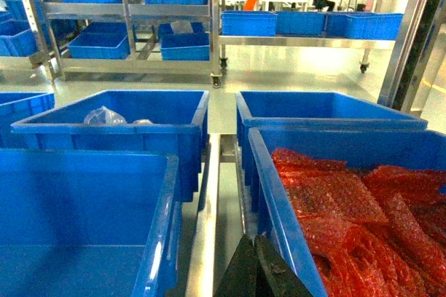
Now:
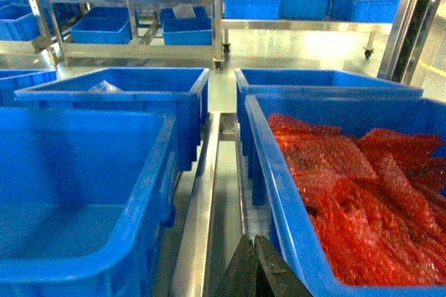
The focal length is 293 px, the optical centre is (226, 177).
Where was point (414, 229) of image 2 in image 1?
[429, 282]
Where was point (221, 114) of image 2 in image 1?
[221, 136]
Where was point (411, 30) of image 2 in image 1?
[412, 56]
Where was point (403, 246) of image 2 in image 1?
out of view
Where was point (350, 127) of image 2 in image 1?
[355, 159]
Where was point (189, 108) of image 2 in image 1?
[190, 140]
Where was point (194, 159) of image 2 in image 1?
[196, 190]
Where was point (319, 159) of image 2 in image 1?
[326, 199]
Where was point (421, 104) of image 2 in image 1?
[427, 136]
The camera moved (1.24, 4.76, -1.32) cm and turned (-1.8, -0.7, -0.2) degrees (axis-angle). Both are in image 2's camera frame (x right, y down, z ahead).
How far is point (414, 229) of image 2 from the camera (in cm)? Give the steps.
Same point in image 1: (429, 282)
Lens distortion: small
With the camera's turn undone = (429, 282) rotated by (1.8, 0.7, 0.2) degrees = (432, 273)
Disparity in y = 273 - 229 = 44 px
Pixels from centre = 273 - 177 = 96 px
Depth = (focal length · move down - pixels from centre · move ahead) / disparity = (293 · 4.76 - 96 · (-1.32)) / 44 = (1394.68 - (-126.72)) / 44 = 1521.4 / 44 = 34.6 cm
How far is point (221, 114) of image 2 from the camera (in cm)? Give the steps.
Same point in image 1: (221, 136)
Lens distortion: small
With the camera's turn undone = (221, 136) rotated by (1.8, 0.7, 0.2) degrees = (225, 127)
Disparity in y = 127 - 114 = 13 px
Pixels from centre = 127 - 177 = -50 px
Depth = (focal length · move down - pixels from centre · move ahead) / disparity = (293 · 4.76 - (-50) · (-1.32)) / 13 = (1394.68 - 66) / 13 = 1328.68 / 13 = 102.2 cm
